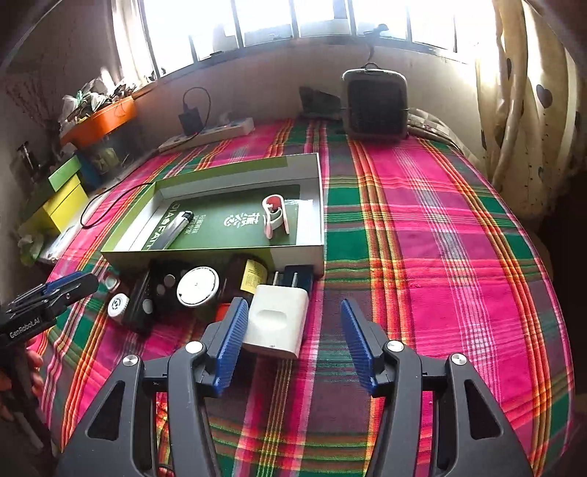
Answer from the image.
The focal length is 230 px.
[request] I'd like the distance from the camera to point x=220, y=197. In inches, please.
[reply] 10.9 in
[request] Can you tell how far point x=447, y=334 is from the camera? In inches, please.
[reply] 4.9 in
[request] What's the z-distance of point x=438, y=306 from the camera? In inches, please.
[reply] 5.5 in
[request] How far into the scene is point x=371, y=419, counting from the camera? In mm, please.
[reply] 99 mm
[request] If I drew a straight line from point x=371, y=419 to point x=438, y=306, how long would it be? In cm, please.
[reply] 9.5 cm
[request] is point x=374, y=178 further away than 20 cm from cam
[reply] yes
